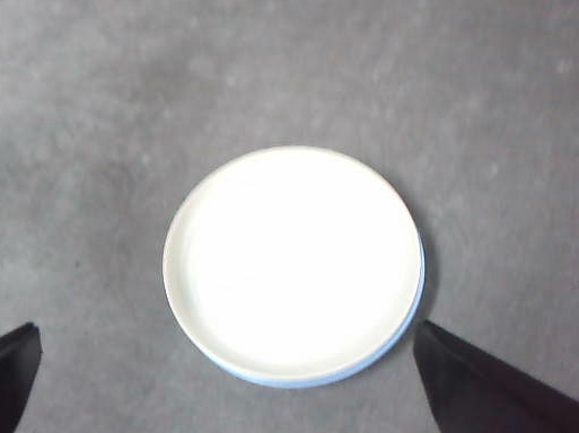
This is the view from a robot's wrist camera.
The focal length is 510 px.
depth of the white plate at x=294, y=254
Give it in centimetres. From where the picture was taken, the white plate is about 43.2 cm away.
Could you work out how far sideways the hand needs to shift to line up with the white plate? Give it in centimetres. To line the gripper up with the white plate, it needs to move 5.7 cm to the right.
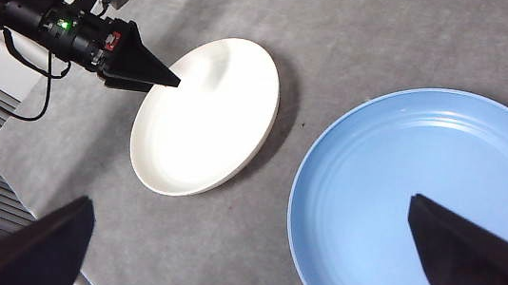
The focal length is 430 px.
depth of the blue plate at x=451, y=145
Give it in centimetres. From where the picture was taken, the blue plate at x=451, y=145 is about 33.9 cm away.
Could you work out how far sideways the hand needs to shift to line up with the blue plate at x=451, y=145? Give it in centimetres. To line the gripper up with the blue plate at x=451, y=145, it needs to move 15.7 cm to the right.
